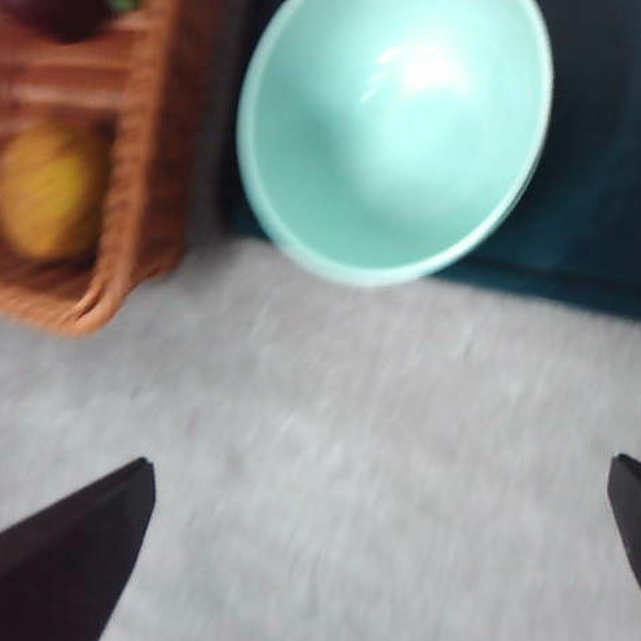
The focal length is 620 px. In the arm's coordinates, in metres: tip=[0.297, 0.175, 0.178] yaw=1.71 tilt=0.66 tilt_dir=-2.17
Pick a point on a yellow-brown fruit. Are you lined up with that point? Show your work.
Yellow-brown fruit: at (52, 188)
Going straight down, the gripper lands at: (559, 420)
Offset right in the image: about -0.230 m
Offset up in the image: about 0.105 m
Image right, in the arm's axes = (cos(yaw), sin(yaw)) = (cos(1.71), sin(1.71)) = (-0.139, 0.990)
Image up, in the arm's axes = (-sin(yaw), cos(yaw)) = (-0.990, -0.139)
Move = offset right * image right + offset up * image up = -0.230 * (-0.139, 0.990) + 0.105 * (-0.990, -0.139) = (-0.072, -0.242) m
Goal = tip + move = (0.297, 0.175) + (-0.072, -0.242) = (0.225, -0.067) m
Distance to move = sqrt((-0.072)^2 + (-0.242)^2) = 0.252 m
Lined up (within 0.02 m)? 0.252 >= 0.02, so no
